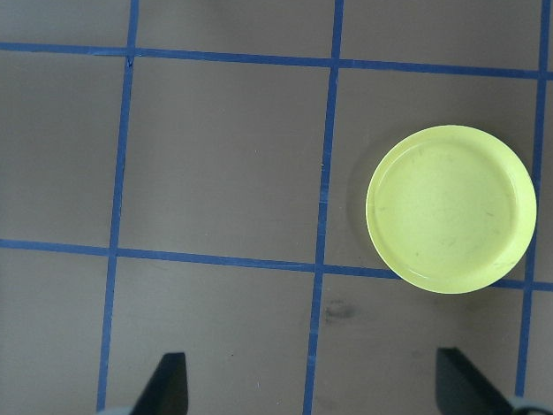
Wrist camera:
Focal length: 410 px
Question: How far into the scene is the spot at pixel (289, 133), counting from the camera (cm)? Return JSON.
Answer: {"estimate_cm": 47.4}

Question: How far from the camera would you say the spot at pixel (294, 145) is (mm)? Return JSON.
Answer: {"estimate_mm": 473}

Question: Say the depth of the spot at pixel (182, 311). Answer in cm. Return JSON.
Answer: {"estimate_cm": 48.1}

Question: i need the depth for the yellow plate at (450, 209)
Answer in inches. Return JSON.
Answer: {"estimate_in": 18.2}

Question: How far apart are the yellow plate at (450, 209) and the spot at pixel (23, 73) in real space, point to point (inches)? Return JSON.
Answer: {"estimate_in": 20.8}

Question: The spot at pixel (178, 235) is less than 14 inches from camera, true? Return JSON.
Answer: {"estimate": false}

